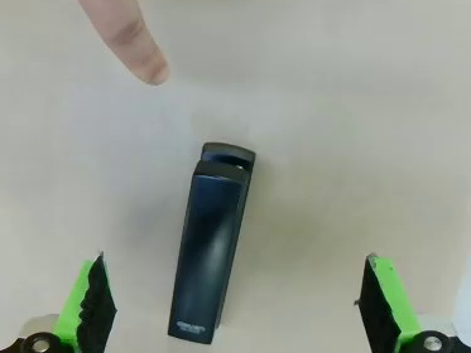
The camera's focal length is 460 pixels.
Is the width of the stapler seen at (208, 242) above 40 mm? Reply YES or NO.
NO.
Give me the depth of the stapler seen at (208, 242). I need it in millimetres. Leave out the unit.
235
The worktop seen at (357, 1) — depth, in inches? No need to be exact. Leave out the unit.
11
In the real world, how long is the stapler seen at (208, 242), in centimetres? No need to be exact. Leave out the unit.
12
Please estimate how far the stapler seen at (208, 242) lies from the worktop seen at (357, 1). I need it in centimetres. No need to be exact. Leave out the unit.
17
